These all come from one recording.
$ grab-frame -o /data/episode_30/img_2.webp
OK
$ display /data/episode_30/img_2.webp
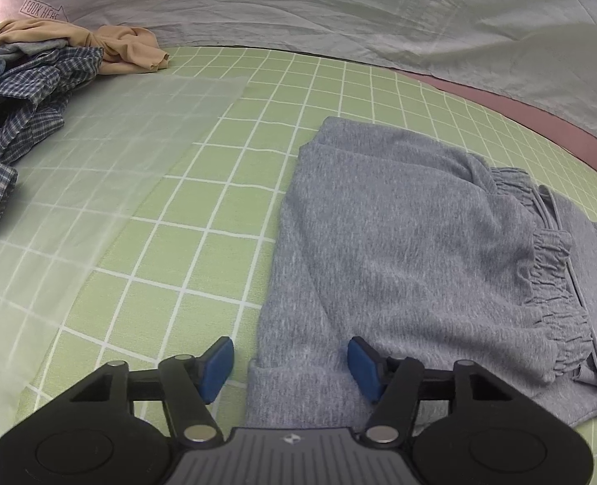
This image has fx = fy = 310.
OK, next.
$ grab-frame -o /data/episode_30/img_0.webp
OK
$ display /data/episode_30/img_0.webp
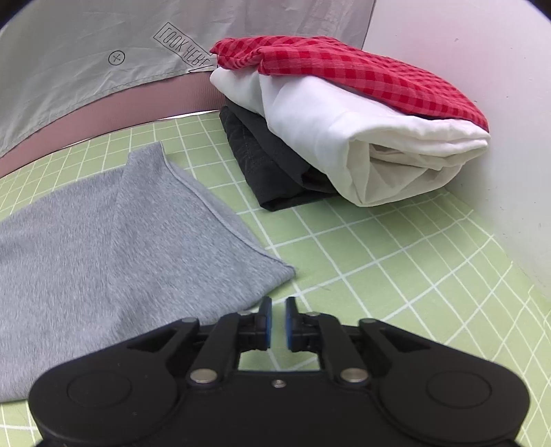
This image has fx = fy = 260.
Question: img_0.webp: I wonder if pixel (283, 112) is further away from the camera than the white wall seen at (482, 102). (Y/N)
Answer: N

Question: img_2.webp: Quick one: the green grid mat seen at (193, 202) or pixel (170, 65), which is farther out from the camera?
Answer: pixel (170, 65)

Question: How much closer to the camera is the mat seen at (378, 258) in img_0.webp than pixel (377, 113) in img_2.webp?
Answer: 0.108 m

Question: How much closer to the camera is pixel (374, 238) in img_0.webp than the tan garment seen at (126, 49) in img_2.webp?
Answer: 0.100 m

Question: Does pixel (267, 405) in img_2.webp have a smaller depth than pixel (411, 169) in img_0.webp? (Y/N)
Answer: Y

